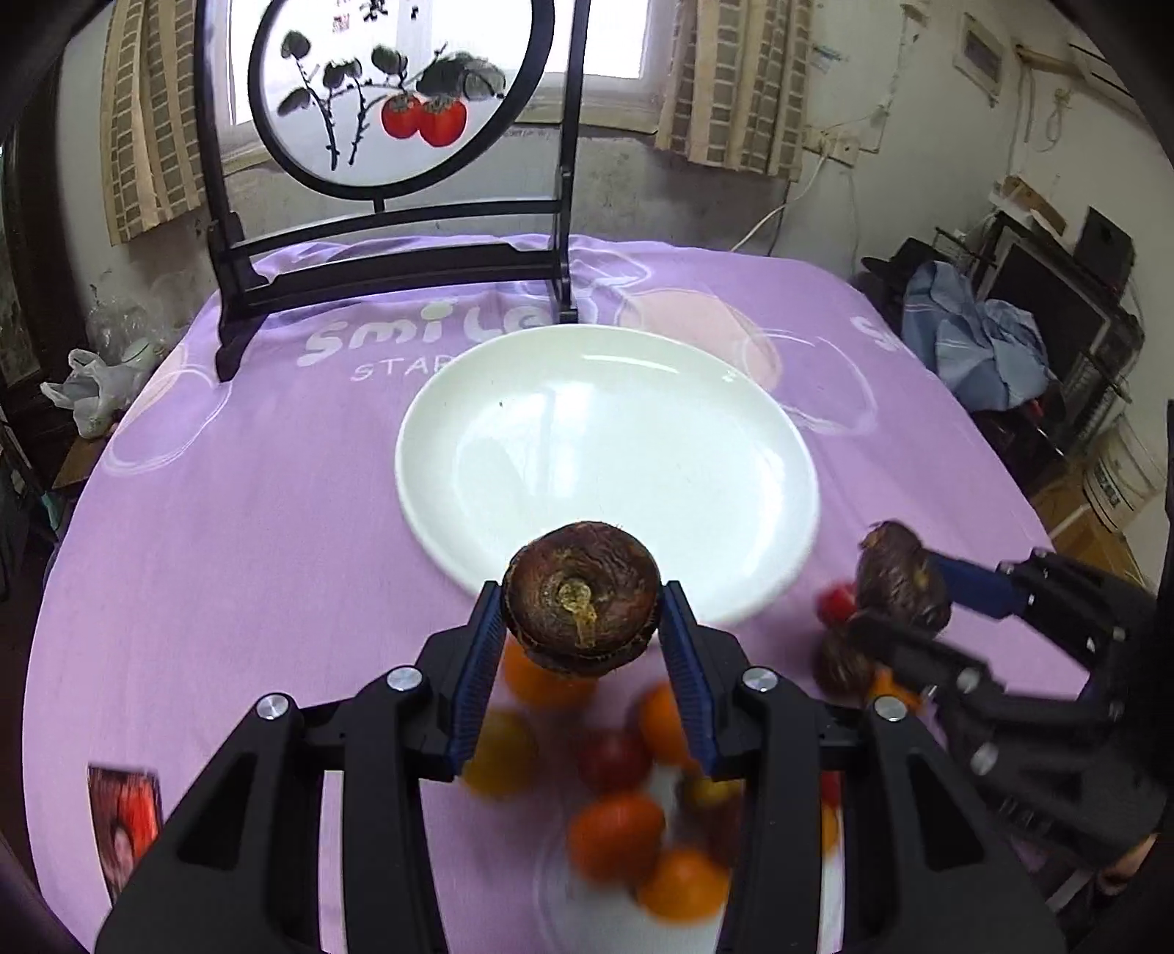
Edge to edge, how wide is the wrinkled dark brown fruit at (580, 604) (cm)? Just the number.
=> 4.0
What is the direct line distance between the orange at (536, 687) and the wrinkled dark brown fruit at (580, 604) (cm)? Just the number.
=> 8.5
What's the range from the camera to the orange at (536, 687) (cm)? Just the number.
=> 17.1
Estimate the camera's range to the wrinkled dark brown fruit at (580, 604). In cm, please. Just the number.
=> 10.7
